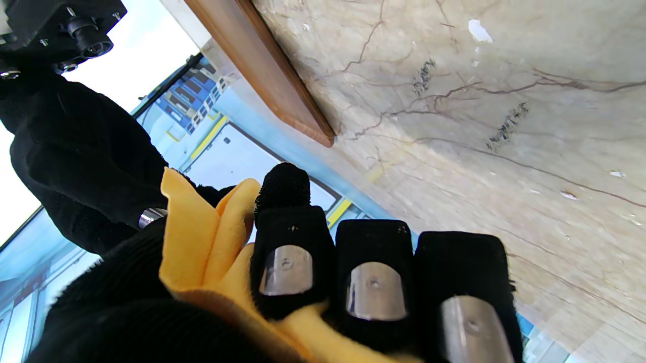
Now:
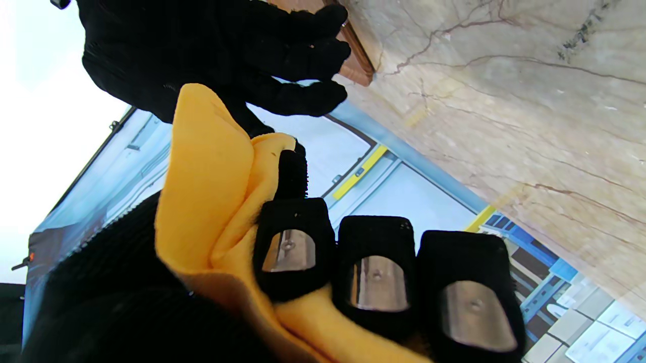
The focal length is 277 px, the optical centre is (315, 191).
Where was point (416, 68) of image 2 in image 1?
[371, 138]
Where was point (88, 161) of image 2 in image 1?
[34, 209]
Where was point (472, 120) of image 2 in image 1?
[423, 186]
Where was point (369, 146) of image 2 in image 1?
[335, 199]
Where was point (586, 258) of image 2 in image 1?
[538, 313]
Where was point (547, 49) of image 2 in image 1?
[477, 140]
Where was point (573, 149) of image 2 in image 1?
[510, 220]
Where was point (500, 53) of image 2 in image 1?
[440, 137]
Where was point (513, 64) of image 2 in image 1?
[451, 147]
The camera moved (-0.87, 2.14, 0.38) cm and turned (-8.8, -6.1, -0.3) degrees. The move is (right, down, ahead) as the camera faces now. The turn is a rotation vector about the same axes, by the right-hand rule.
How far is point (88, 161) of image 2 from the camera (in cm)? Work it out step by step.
In image 1: (34, 209)
Lens distortion: small
With the camera's turn undone = (34, 209) rotated by (8.8, 6.1, 0.3) degrees = (88, 165)
Shift in y = 165 - 161 = 4 px, too small to triangulate
Depth: about 106.0 cm
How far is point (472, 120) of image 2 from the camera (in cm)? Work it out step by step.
In image 1: (423, 186)
Lens distortion: small
With the camera's turn undone = (423, 186) rotated by (8.8, 6.1, 0.3) degrees = (461, 142)
Shift in y = 142 - 120 = 22 px
Pixels from centre = 142 - 191 = -49 px
Depth = (focal length * move down - pixels from centre * move ahead) / shift = (277 * 2.14 - (-49) * 0.38) / 22 = (592.78 - (-18.62)) / 22 = 611.4 / 22 = 27.8 cm
